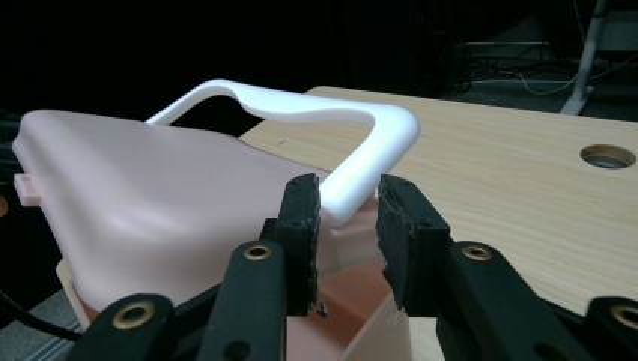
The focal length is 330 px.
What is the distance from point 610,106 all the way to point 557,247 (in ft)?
5.06

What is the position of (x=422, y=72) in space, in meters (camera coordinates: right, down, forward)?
(0.543, -0.561, 1.709)

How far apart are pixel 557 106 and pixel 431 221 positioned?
5.989 feet

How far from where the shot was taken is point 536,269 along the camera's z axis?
0.964 feet

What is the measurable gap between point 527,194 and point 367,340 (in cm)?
29.7

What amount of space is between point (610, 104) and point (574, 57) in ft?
1.38

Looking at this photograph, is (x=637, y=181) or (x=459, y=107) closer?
(x=637, y=181)

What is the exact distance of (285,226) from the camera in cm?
7.3

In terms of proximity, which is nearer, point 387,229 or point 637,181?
point 387,229

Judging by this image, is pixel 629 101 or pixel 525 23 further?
pixel 525 23

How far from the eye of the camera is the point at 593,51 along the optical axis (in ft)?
4.29

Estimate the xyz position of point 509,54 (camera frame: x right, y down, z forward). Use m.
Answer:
(1.160, -0.761, 1.973)

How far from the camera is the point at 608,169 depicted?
0.36 m

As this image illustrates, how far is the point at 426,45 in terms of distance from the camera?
1755 millimetres

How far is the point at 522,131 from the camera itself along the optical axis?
0.45 m

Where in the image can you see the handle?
(301,106)

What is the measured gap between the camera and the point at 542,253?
1.001ft

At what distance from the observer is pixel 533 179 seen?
0.38 m
